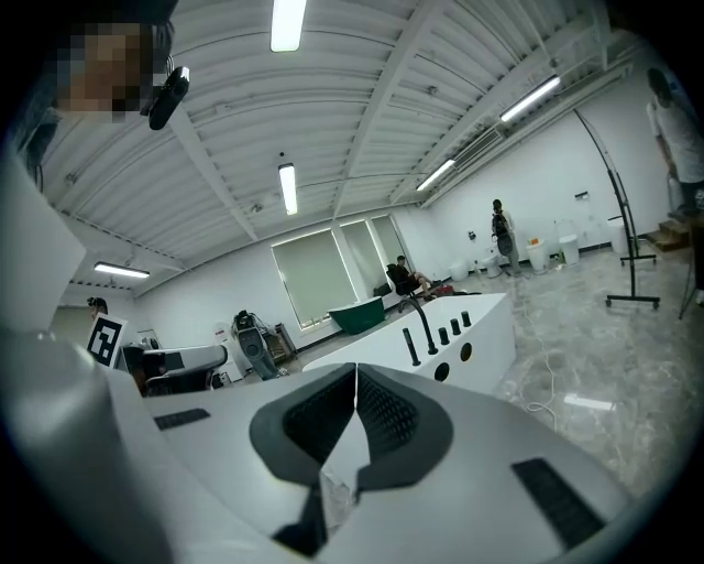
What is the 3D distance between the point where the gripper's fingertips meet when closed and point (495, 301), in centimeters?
140.6

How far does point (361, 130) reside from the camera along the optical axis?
1699mm

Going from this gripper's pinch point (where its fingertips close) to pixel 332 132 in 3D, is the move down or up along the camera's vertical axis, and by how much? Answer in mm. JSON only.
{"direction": "up", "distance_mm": 1947}

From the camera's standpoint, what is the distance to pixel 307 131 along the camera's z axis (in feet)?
5.029

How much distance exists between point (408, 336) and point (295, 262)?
3646mm

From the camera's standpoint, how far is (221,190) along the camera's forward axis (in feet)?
5.276

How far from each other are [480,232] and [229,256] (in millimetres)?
6329

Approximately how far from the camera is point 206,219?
211.1 cm

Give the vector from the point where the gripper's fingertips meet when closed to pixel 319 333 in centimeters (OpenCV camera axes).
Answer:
(-85.3, 118.8, 367.6)

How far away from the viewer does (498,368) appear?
2.899 feet

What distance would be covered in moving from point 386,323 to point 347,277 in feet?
5.079

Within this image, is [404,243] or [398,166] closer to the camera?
[398,166]

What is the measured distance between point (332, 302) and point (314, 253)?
4.250 feet

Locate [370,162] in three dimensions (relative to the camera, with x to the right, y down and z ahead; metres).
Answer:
(0.257, -2.124, 2.596)

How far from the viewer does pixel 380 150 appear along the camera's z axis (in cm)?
233.6

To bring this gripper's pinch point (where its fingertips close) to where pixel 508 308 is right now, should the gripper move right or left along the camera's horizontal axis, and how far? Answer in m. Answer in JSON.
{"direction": "right", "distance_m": 1.159}

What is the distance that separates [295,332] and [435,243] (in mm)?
4776

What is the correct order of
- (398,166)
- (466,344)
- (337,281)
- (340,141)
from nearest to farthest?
1. (466,344)
2. (340,141)
3. (398,166)
4. (337,281)

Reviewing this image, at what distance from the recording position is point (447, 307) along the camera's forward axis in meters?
1.539

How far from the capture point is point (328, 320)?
390.3 centimetres

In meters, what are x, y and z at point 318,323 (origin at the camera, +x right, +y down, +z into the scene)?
(-0.896, 1.016, 3.850)

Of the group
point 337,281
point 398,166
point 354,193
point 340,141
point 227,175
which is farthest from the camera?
point 337,281

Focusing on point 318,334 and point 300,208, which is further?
point 318,334

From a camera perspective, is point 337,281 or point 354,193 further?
point 337,281

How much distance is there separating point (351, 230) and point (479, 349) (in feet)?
13.350

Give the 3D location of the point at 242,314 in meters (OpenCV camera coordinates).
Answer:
(-1.770, 0.525, 2.270)

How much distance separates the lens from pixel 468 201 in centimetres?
366.6
